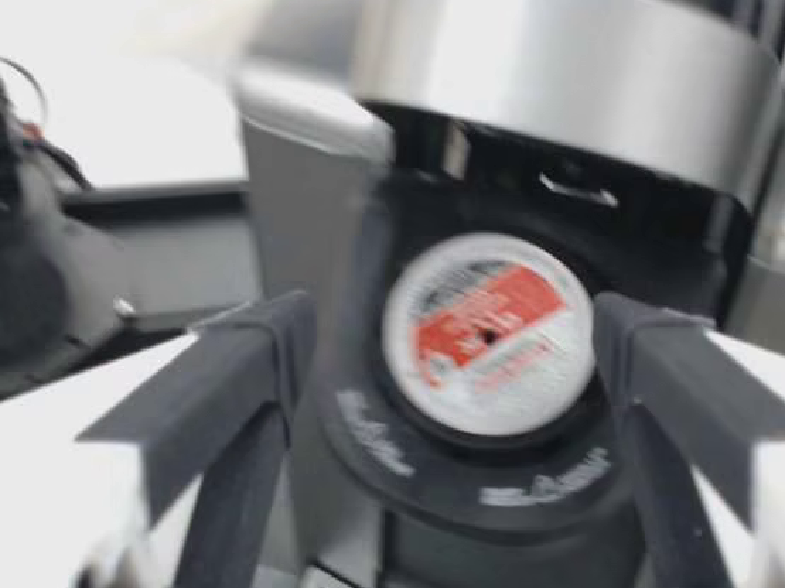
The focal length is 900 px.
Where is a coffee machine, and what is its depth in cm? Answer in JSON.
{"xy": [488, 147], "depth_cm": 23.6}
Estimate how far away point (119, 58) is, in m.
0.880
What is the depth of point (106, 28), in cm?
84.8
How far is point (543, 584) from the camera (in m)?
0.396
